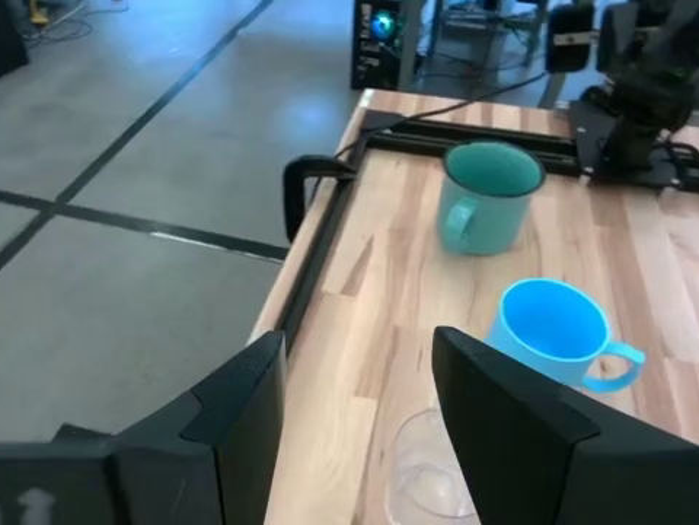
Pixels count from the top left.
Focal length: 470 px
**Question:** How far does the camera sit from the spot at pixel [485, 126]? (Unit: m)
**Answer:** 0.786 m

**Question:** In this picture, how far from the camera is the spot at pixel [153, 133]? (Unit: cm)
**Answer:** 232.2 cm

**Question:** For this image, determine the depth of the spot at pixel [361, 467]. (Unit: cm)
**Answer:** 39.5 cm

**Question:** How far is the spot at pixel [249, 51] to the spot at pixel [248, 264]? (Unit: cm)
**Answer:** 192.0 cm

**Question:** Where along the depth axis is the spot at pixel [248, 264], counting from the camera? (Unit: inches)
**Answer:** 67.6 in

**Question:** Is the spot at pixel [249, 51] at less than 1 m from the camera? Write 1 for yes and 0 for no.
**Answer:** 0

